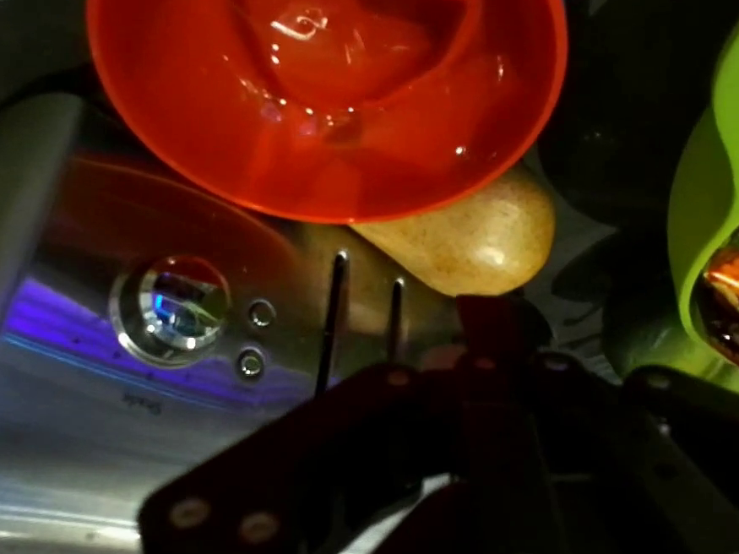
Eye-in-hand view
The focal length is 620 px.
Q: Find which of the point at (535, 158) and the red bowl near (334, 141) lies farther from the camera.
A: point at (535, 158)
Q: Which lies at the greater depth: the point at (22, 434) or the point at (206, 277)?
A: point at (206, 277)
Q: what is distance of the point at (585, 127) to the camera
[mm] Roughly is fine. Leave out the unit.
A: 258
